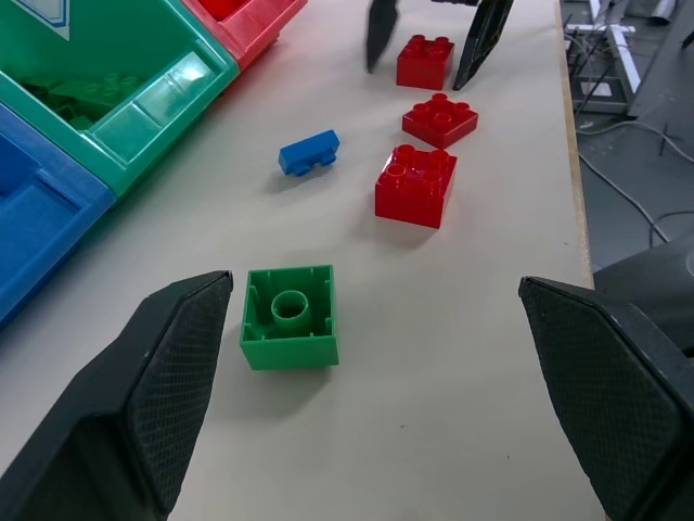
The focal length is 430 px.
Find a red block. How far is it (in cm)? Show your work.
Position in the image: (415, 181)
Edges: (379, 176), (450, 191)
Apparent size = √((450 − 379)² + (191 − 176)²) = 73 px
Physical size ≈ 3.3 cm
Distance = focal length × physical size / apparent size = 430 × 3.3 / 73 = 19.4 cm
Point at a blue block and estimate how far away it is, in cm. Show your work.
Position in the image: (315, 151)
Edges: (281, 166), (339, 143)
Apparent size = √((339 − 281)² + (166 − 143)²) = 62 px
Physical size ≈ 3.3 cm
Distance = focal length × physical size / apparent size = 430 × 3.3 / 62 = 22.9 cm
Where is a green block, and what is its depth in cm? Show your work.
Position in the image: (287, 331)
Edges: (284, 268), (290, 368)
Apparent size = √((290 − 284)² + (368 − 268)²) = 100 px
Physical size ≈ 3.7 cm
Distance = focal length × physical size / apparent size = 430 × 3.7 / 100 = 15.9 cm
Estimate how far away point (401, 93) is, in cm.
27.4
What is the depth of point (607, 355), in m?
0.070
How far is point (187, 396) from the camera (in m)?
0.073
